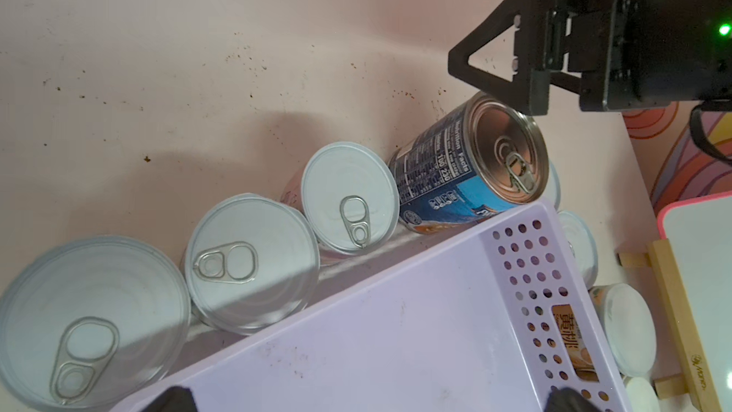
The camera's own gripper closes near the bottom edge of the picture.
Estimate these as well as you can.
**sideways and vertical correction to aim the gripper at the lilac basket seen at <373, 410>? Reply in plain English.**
0.1 inches right and 6.9 inches down to line up with the lilac basket.

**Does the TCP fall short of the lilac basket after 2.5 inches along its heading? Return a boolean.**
True

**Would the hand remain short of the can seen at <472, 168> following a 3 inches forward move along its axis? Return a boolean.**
True

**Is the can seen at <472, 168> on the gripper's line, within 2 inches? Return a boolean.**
False

